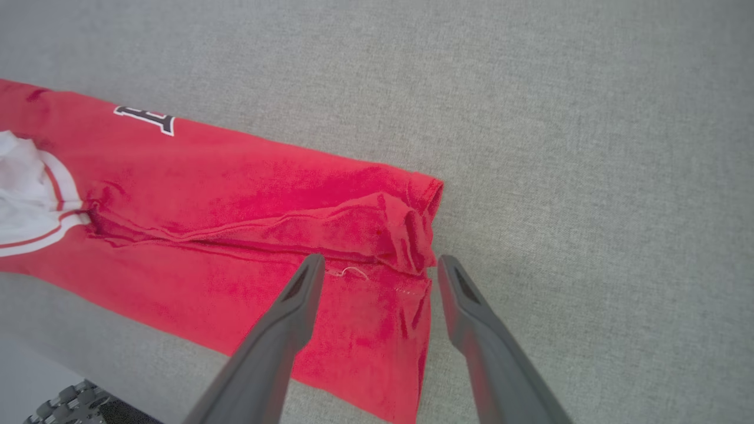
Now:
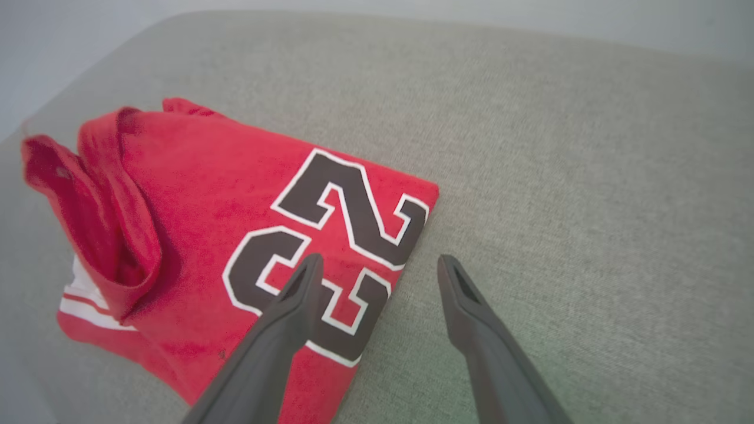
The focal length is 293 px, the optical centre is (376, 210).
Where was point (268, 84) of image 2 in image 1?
[147, 40]
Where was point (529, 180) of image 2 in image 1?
[380, 100]
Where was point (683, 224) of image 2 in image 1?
[499, 117]
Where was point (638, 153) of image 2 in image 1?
[472, 59]
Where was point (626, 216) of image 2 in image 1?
[454, 119]
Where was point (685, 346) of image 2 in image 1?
[488, 213]
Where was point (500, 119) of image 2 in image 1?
[359, 44]
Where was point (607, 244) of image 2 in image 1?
[437, 145]
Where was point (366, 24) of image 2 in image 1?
out of view
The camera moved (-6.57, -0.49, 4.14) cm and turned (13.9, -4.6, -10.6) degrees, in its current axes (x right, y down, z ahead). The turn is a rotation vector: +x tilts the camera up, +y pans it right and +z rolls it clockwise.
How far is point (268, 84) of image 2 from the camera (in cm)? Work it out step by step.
Match in image 1: (147, 40)
Lens distortion: too large to triangulate
Depth by eye ≈ 28.5 cm
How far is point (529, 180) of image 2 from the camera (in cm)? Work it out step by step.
Match in image 1: (380, 100)
Lens distortion: small
With the camera's turn undone = (380, 100) rotated by (-13.9, 4.6, 10.6) degrees = (416, 179)
Parallax in x = 416 − 529 = -113 px
Pixels from centre = 416 − 376 = 40 px
Depth = (focal length × move right − pixels from centre × move ahead) ÷ parallax = (293 × (-6.57) − 40 × 4.14) ÷ (-113) = (-1925.01 − 165.6) ÷ (-113) = -2090.61 ÷ (-113) = 18.5 cm
